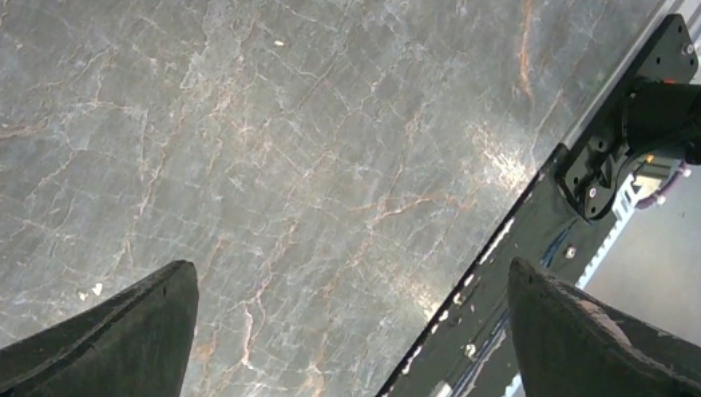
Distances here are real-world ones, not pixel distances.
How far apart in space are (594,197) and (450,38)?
0.207m

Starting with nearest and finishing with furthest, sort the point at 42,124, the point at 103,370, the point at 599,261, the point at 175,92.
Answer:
the point at 103,370 < the point at 42,124 < the point at 175,92 < the point at 599,261

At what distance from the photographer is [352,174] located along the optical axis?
36.8 centimetres

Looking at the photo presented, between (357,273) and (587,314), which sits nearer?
(587,314)

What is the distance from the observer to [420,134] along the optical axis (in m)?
0.390

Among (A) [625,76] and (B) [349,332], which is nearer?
(B) [349,332]

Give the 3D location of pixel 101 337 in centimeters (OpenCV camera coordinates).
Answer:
(-4.0, 2.2, 9.4)

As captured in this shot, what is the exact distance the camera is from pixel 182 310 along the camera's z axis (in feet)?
0.444

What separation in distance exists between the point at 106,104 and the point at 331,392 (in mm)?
236

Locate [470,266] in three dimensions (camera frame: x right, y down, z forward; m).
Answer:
(0.093, 0.053, 0.448)

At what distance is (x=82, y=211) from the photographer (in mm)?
286

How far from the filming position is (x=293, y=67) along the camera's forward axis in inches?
13.04

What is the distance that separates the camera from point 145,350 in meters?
0.111

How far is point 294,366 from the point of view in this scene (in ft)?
1.227

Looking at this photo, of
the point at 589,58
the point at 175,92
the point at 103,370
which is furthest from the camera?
the point at 589,58

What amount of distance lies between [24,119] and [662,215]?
56.1 cm

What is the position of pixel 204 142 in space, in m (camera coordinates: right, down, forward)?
(-0.079, -0.030, 0.312)

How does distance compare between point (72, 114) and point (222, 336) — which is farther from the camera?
point (222, 336)

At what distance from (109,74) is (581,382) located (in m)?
0.257

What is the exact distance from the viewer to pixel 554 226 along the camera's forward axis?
485 millimetres

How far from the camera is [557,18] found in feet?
1.438

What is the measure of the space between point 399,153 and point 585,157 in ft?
0.618

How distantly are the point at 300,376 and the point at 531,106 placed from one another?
263mm
